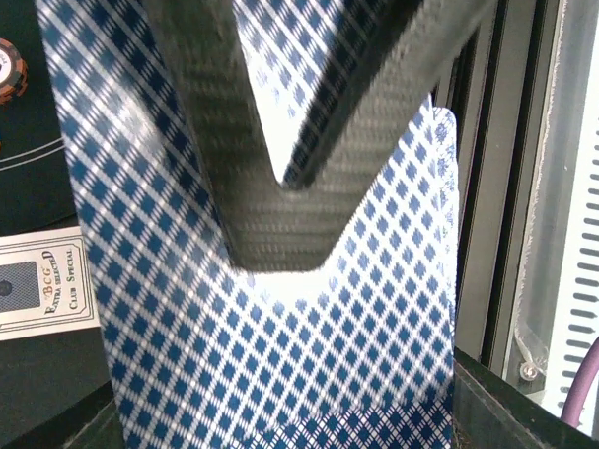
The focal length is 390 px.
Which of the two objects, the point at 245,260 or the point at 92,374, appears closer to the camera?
the point at 245,260

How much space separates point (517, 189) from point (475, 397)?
0.249 metres

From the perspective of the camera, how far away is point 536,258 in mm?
273

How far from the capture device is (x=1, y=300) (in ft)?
0.779

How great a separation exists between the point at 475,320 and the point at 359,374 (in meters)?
0.232

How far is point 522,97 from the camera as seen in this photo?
0.939 feet

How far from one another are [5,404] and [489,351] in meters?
0.329

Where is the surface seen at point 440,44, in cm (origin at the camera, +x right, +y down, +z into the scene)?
(2.0, -2.5, 5.3)

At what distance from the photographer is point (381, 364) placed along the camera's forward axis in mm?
73

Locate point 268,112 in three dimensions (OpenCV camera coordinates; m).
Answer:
(-0.005, -0.019, 0.065)

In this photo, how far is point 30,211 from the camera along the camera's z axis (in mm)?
260

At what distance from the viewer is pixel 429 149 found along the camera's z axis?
7.0 cm

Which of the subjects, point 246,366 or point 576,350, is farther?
point 576,350

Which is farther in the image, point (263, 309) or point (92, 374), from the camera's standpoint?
point (92, 374)

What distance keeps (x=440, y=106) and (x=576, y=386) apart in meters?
0.200

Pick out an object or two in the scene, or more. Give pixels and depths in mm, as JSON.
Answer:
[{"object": "card deck", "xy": [283, 366], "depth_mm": 69}]

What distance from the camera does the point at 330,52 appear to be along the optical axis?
65mm

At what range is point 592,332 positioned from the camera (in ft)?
0.891
